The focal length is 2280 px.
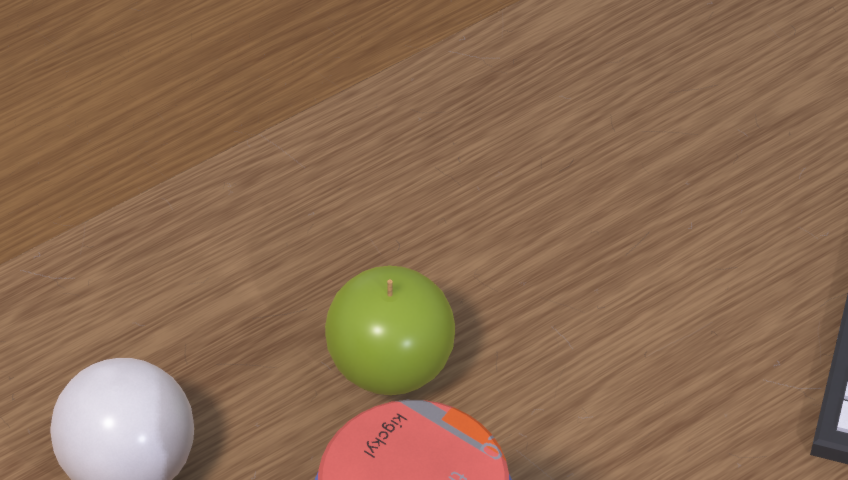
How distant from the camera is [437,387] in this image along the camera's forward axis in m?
1.128

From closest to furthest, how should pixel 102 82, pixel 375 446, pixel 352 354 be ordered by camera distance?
pixel 375 446 < pixel 352 354 < pixel 102 82

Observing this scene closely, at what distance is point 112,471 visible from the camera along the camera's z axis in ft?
3.420

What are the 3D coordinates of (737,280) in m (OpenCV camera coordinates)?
(0.161, 0.021, 1.170)

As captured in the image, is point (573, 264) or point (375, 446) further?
point (573, 264)

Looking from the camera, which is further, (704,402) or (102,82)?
(102,82)

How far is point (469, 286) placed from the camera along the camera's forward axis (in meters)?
1.166

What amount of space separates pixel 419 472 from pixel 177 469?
15.9cm

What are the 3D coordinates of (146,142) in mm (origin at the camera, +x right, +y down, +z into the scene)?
(-267, -94, 2201)

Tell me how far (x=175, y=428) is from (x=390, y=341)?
0.361ft

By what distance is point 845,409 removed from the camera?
3.612ft

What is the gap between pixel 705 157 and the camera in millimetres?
1221

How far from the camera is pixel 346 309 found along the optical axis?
109.2cm

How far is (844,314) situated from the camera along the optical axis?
3.745 ft

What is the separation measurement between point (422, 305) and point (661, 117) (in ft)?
0.720

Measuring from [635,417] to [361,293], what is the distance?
0.149 metres

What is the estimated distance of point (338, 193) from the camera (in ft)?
3.949

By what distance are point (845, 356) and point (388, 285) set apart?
231mm

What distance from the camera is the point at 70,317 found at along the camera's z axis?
1.152 metres

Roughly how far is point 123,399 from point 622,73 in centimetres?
36.7

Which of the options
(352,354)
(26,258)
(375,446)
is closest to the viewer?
(375,446)

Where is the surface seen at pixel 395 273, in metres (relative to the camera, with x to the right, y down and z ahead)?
(-0.014, 0.016, 1.101)

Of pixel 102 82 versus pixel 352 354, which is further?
pixel 102 82
